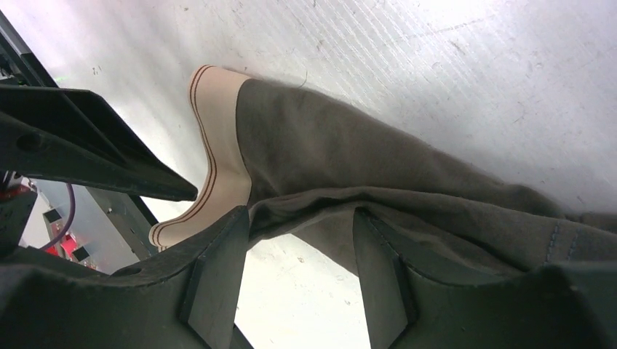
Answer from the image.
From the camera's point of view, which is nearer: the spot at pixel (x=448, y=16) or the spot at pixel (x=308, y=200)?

The spot at pixel (x=448, y=16)

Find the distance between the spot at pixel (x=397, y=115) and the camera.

Approximately 5.4 inches

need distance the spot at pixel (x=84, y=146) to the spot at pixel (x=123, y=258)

Approximately 19.6 inches

